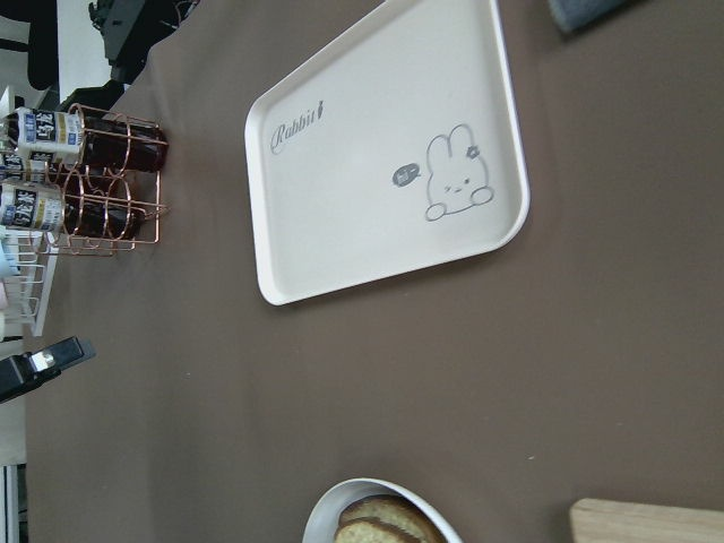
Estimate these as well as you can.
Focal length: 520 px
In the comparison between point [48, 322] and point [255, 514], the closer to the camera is point [255, 514].
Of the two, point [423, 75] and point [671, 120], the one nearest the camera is point [671, 120].
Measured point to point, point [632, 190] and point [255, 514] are 508 millimeters apart.
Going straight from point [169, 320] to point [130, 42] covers 566 millimeters.
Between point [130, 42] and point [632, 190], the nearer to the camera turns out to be point [632, 190].
